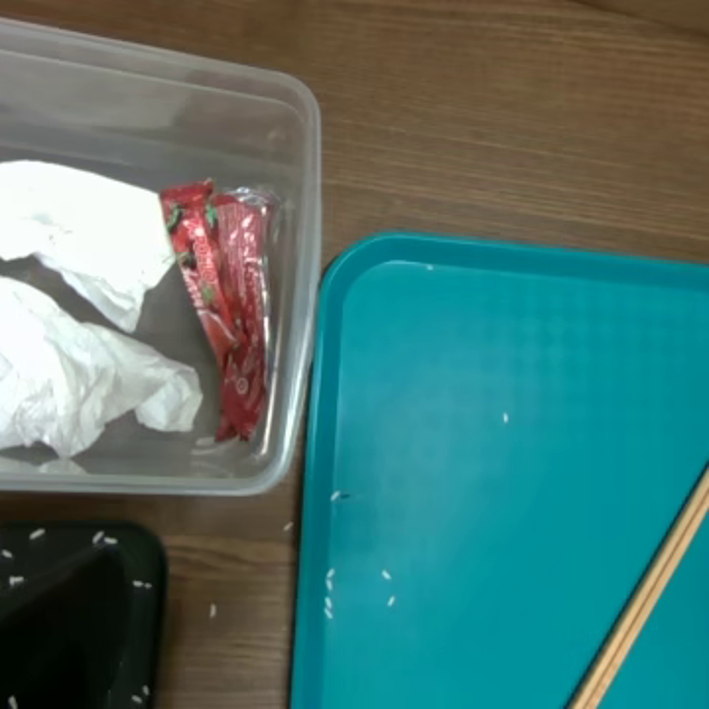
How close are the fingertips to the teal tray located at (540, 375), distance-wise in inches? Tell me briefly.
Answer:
12 inches in a straight line.
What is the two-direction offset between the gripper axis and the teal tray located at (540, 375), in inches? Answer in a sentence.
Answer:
Move 2 inches to the right and 4 inches down.
